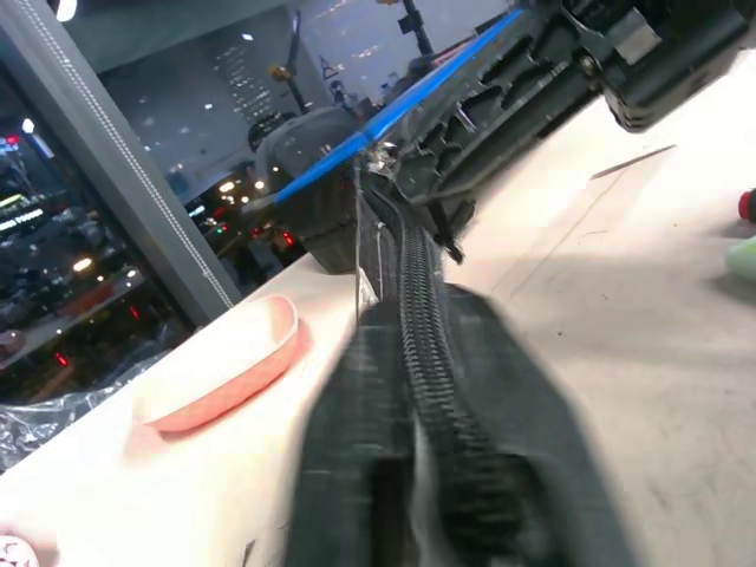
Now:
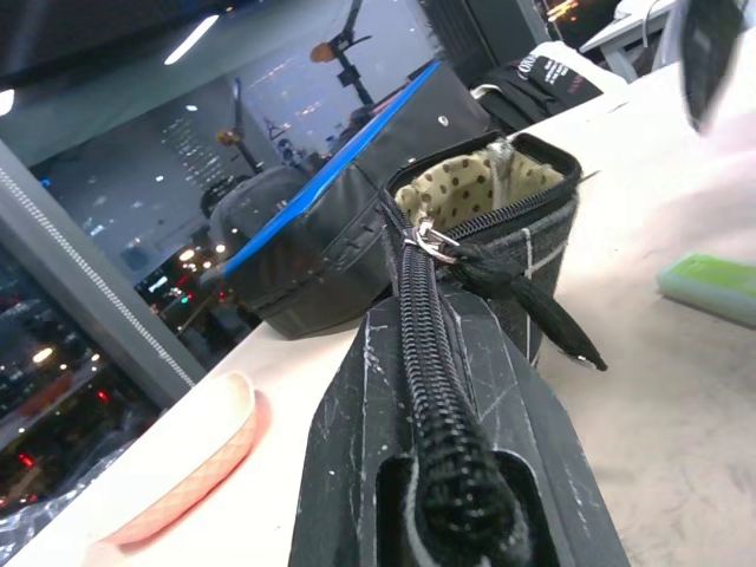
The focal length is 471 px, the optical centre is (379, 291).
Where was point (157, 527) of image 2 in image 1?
[198, 422]
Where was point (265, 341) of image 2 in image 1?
[306, 273]
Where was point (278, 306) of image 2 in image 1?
[326, 239]
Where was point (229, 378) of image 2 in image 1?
[272, 301]
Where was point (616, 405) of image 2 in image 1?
[663, 365]
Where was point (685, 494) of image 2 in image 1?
[725, 448]
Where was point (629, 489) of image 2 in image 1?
[667, 438]
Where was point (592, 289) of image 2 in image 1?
[651, 259]
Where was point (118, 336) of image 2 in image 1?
[162, 251]
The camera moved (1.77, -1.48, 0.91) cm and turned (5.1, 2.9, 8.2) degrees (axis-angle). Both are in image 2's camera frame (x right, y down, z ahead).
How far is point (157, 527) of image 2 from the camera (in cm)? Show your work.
In image 1: (198, 422)
Lens distortion: small
Corrected for the turn = (198, 422) rotated by (-5.1, -2.9, -8.2) degrees = (189, 499)
Parallax in x = 189 - 157 = 32 px
Pixels from centre = 189 - 379 = -190 px
Depth = (focal length · move right - pixels from centre · move ahead) / parallax = (471 · 1.77 - (-190) · 0.91) / 32 = (833.67 - (-172.9)) / 32 = 1006.57 / 32 = 31.5 cm
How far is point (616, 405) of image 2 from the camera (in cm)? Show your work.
In image 1: (663, 365)
Lens distortion: small
Corrected for the turn = (663, 365) rotated by (-5.1, -2.9, -8.2) degrees = (646, 366)
Parallax in y = 366 - 405 = -39 px
Pixels from centre = 366 - 291 = 75 px
Depth = (focal length · move down - pixels from centre · move ahead) / parallax = (471 · (-1.48) - 75 · 0.91) / (-39) = (-697.08 - 68.25) / (-39) = -765.33 / (-39) = 19.6 cm
